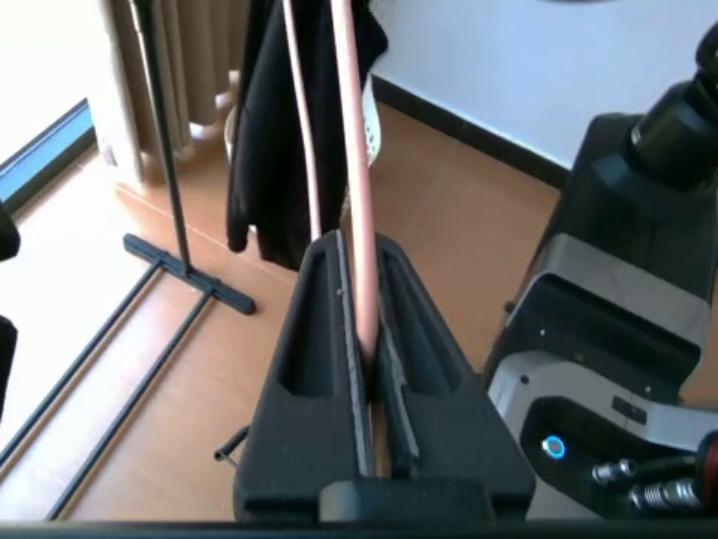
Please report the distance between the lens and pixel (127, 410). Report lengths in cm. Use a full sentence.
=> From the viewpoint of this photo, pixel (127, 410) is 110.1 cm away.
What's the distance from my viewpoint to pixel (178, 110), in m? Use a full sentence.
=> The range from the camera to pixel (178, 110) is 1.375 m.
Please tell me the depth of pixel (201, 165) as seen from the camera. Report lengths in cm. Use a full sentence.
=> The z-distance from the camera to pixel (201, 165) is 150.0 cm.
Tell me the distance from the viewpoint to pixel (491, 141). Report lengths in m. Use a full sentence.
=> The range from the camera to pixel (491, 141) is 1.758 m.
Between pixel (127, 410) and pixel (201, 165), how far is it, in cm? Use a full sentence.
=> Pixel (201, 165) and pixel (127, 410) are 77.4 cm apart.
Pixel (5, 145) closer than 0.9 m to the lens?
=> No.
